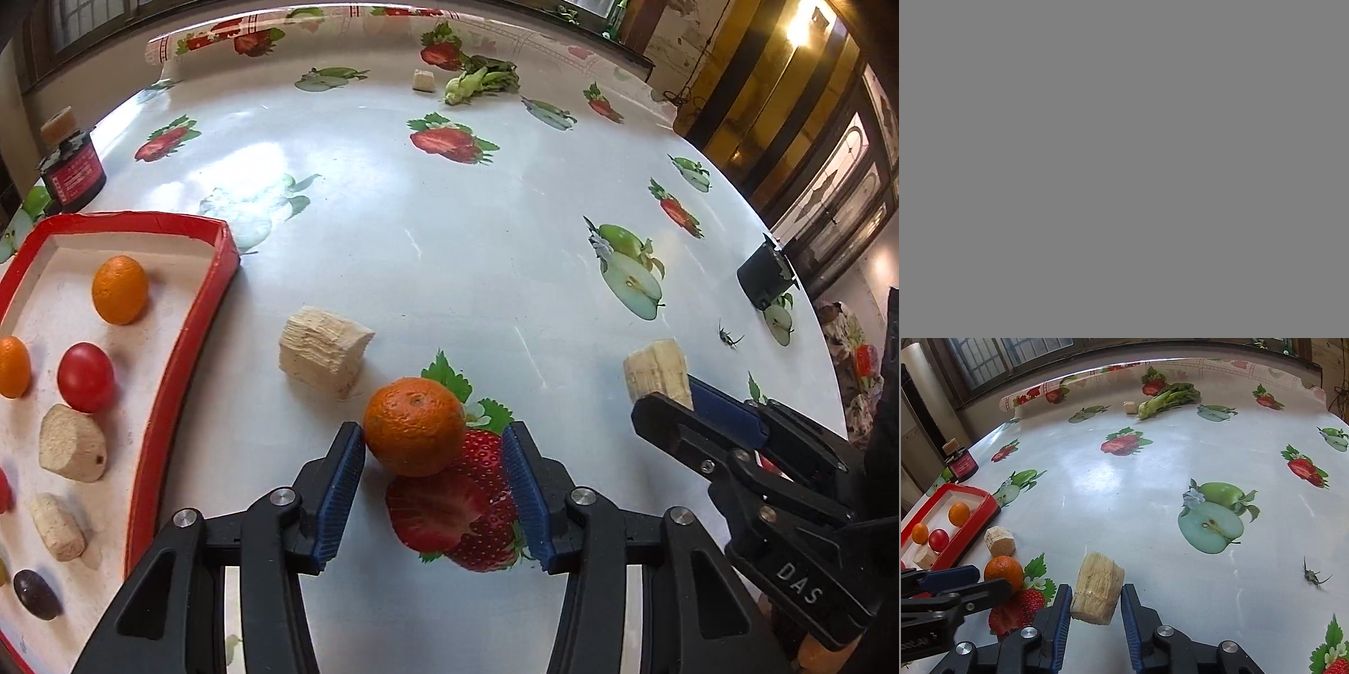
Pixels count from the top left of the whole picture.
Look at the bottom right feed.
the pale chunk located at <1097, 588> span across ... 2.3 cm
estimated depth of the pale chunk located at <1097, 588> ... 10.7 cm
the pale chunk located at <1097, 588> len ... 3.6 cm
